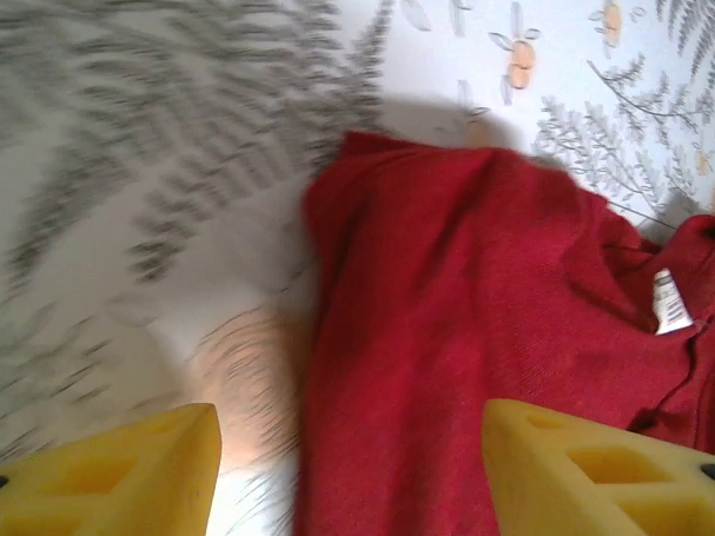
To slide the red cloth seen at (481, 277) to the horizontal centre of the photo, which way should it move, left or right? -> left
Which side edge of the image is the red cloth seen at (481, 277) close to, right or left? -> right
